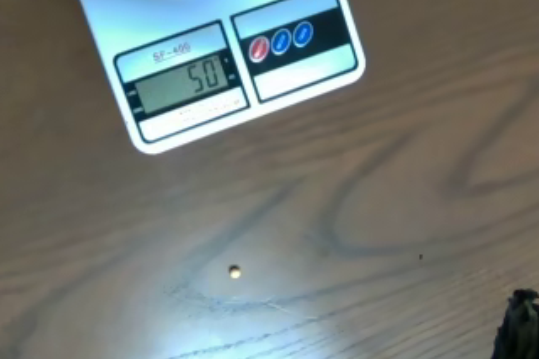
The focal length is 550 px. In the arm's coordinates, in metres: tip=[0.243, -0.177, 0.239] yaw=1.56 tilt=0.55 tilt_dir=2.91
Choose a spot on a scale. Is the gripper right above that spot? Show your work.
Scale: pixel (101, 5)
Spot straight below the gripper: (185, 224)
Offset right in the picture ≈ -0.051 m
Offset up in the picture ≈ 0.127 m
Picture right, in the arm's axes = (cos(yaw), sin(yaw)) = (cos(1.56), sin(1.56)) = (0.011, 1.000)
Picture up, in the arm's axes = (-sin(yaw), cos(yaw)) = (-1.000, 0.011)
Move = offset right × picture right + offset up × picture up = -0.051 × (0.011, 1.000) + 0.127 × (-1.000, 0.011) = (-0.128, -0.050) m
New position = tip + move = (0.243, -0.177) + (-0.128, -0.050) = (0.115, -0.227) m
Length of the move = √((-0.128)² + (-0.050)²) = 0.137 m
Lined up (within 0.02 m)? 0.137 ≥ 0.02, so no
